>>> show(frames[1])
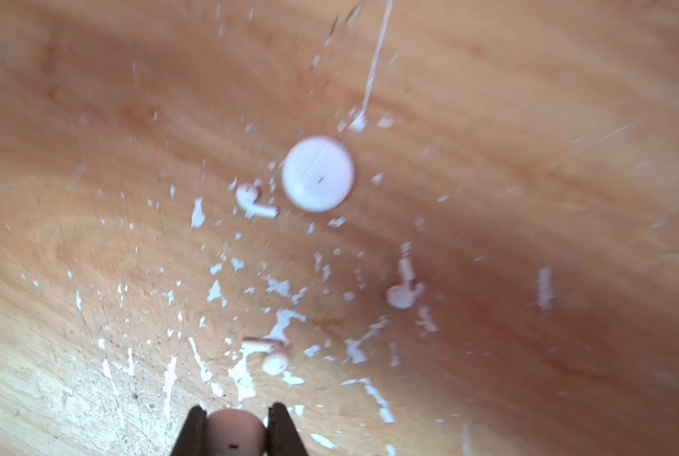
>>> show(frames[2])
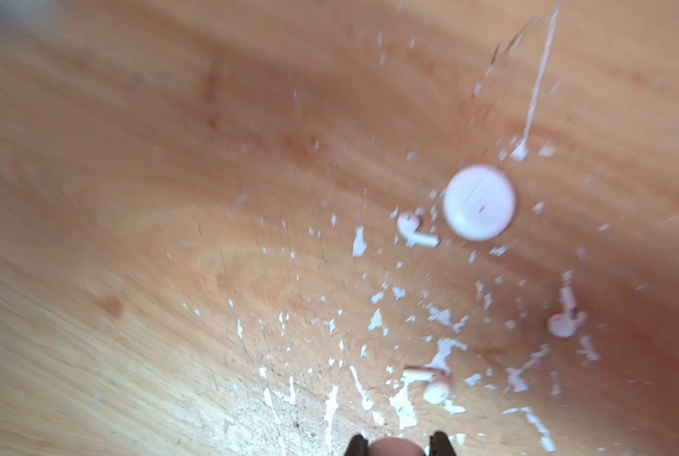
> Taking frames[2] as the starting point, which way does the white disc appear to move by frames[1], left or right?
Left.
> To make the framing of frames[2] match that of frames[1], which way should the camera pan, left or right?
Right.
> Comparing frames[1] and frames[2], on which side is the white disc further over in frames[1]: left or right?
Left.
